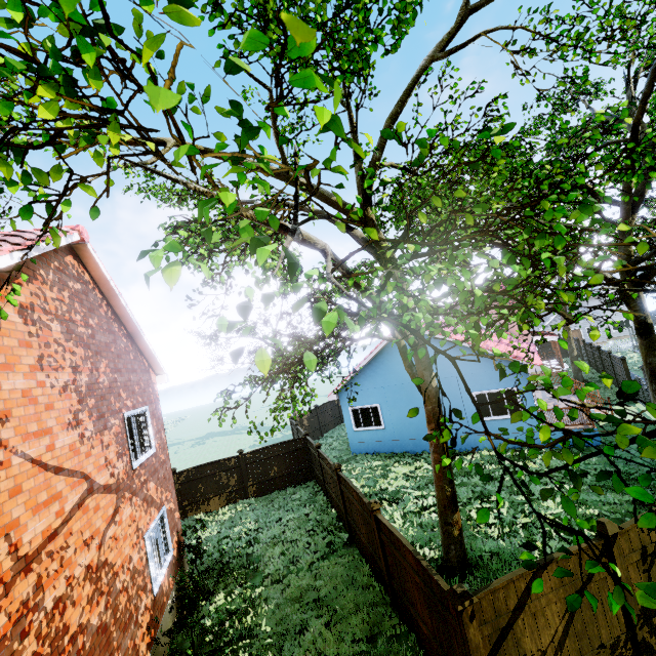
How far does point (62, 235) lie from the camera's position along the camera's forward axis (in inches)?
243

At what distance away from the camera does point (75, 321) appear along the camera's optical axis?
668 cm

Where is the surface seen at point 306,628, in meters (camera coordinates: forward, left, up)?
(7.74, 0.50, -7.10)

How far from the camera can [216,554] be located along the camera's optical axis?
11.6 m

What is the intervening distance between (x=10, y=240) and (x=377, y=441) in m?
17.7

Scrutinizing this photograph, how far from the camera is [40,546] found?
4.48 meters

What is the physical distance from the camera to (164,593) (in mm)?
8492

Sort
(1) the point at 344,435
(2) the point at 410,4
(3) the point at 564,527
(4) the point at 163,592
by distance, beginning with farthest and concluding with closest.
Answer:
(1) the point at 344,435 → (4) the point at 163,592 → (2) the point at 410,4 → (3) the point at 564,527

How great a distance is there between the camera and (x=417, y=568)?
591cm

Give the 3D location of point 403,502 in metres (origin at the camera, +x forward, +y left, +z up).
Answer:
(12.40, -2.85, -6.61)

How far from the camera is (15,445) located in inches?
173

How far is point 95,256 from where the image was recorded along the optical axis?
7.60m

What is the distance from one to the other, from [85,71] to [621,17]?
13711 millimetres

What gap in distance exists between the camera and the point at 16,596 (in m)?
3.94

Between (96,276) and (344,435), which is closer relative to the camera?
(96,276)

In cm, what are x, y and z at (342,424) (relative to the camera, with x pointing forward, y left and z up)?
(2819, -128, -832)

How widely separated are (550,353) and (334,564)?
3846cm

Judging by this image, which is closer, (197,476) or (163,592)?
(163,592)

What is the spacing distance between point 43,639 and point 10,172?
5.61 meters

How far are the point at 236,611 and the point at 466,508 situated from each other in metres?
7.63

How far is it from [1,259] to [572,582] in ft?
31.2

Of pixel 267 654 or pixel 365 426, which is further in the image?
pixel 365 426

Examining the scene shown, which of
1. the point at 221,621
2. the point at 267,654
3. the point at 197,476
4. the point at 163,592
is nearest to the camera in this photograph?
the point at 267,654
